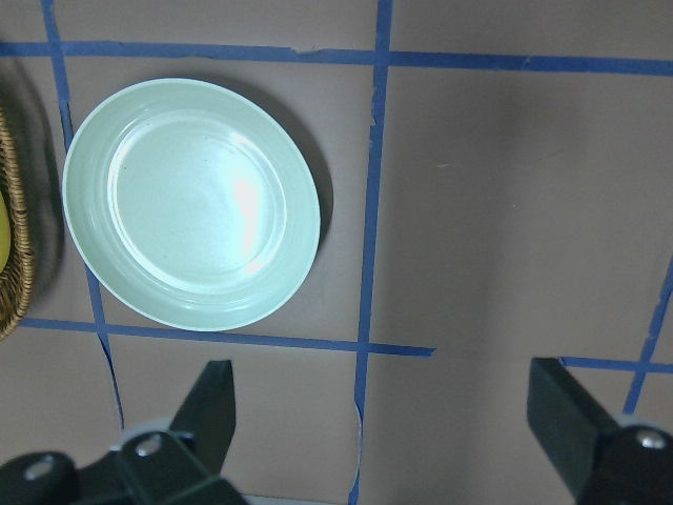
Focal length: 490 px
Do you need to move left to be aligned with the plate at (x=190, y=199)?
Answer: Yes.
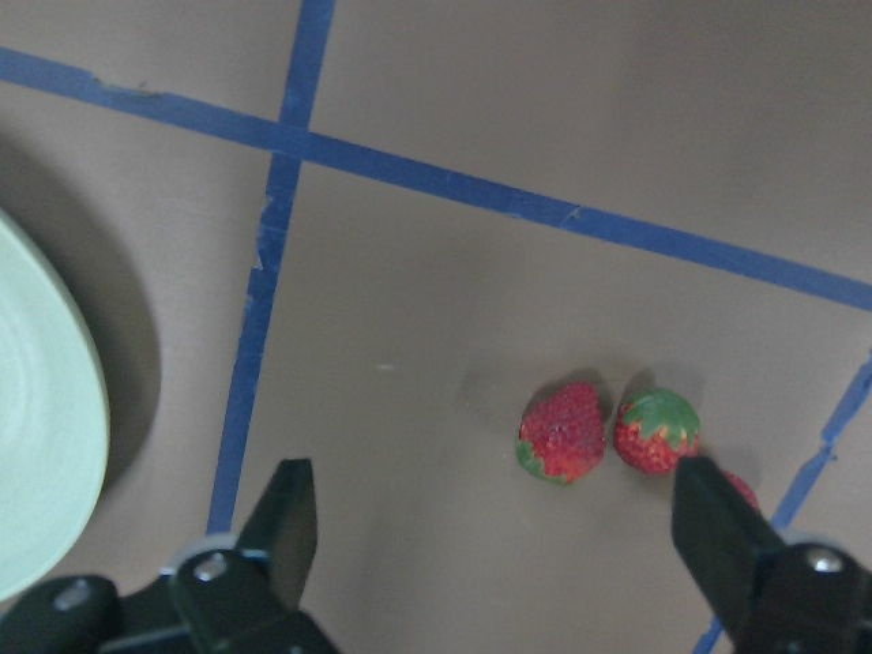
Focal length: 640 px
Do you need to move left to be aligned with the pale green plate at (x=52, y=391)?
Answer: Yes.
